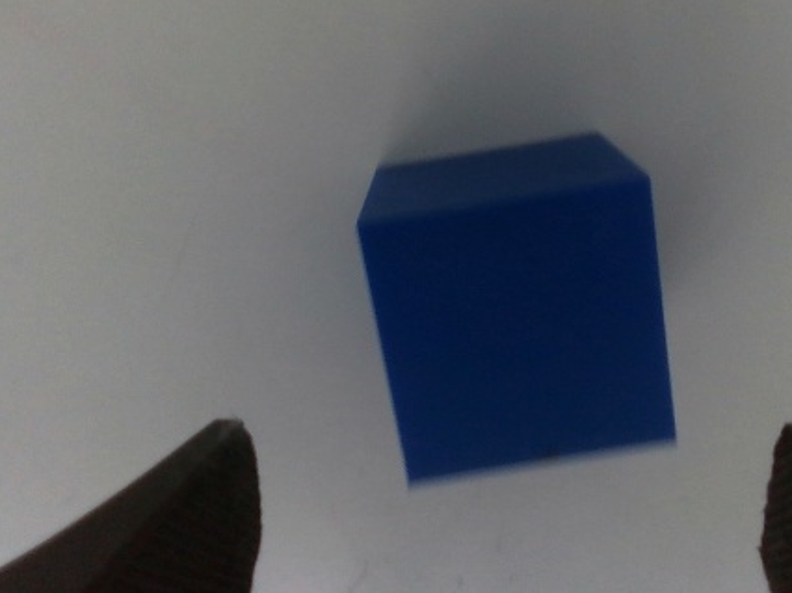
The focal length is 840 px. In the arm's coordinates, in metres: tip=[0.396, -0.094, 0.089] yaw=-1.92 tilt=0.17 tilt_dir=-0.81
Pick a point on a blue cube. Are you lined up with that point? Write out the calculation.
Blue cube: pixel (510, 233)
Going straight down, the gripper lands at: (493, 425)
Error right in the image ≈ 0.003 m
Error up in the image ≈ 0.034 m
Image right, in the arm's axes = (cos(yaw), sin(yaw)) = (cos(-1.92), sin(-1.92)) = (-0.342, -0.940)
Image up, in the arm's axes = (-sin(yaw), cos(yaw)) = (0.940, -0.342)
Move = error right · image right + error up · image up = 0.003 · (-0.342, -0.940) + 0.034 · (0.940, -0.342) = (0.031, -0.014) m
Goal = tip + move = (0.396, -0.094) + (0.031, -0.014) = (0.427, -0.108) m
Length of the move = √(0.031² + (-0.014)²) = 0.034 m
Lined up (within 0.02 m)? 0.034 ≥ 0.02, so no
